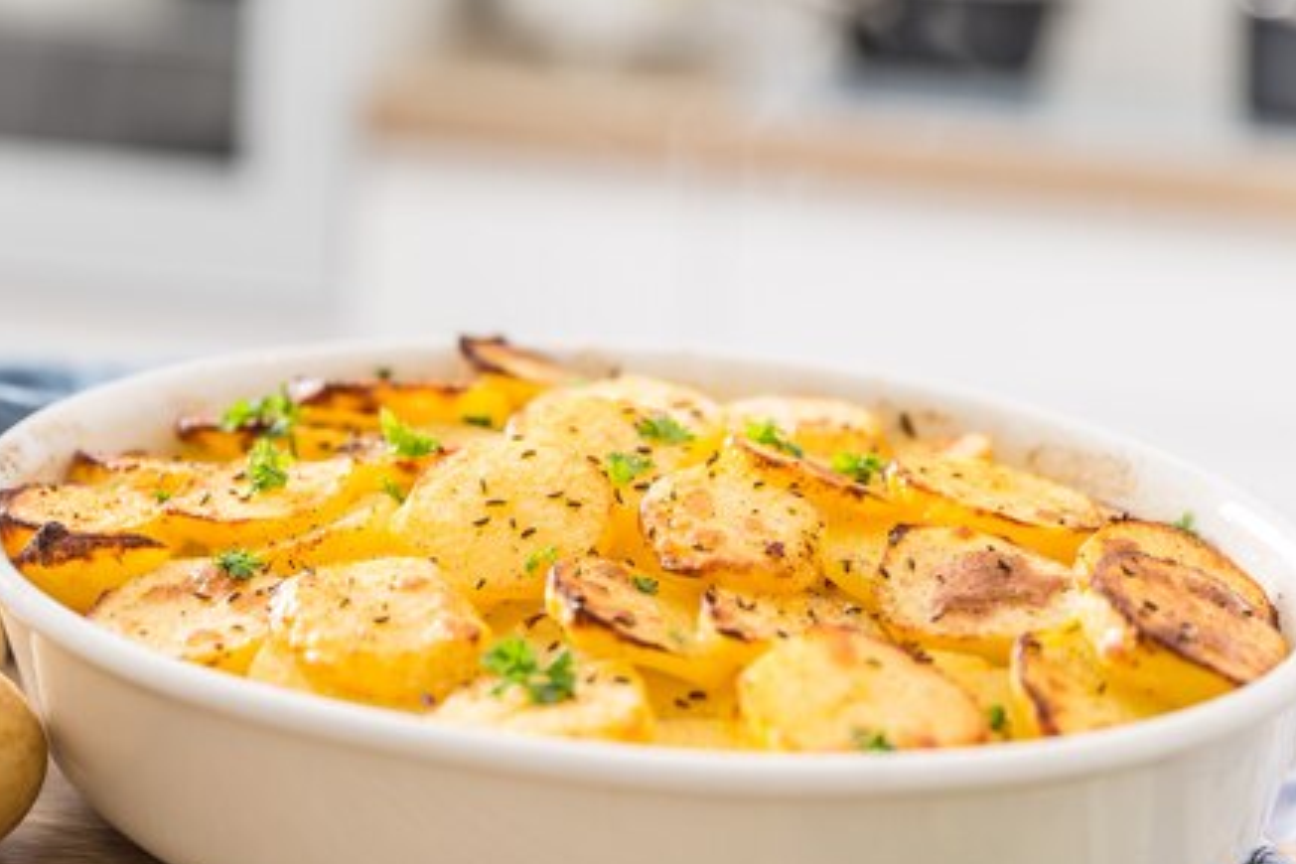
Input: Camera distance of the baked potato casserole near [642, 561]?
[a] 33.1 inches
[b] 66.3 inches
[c] 46.9 inches
[d] 23.4 inches
Output: a
Input: Need the roasted potato slice near [850, 698]'s length.
[a] 2.0 inches
[b] 3.5 inches
Output: a
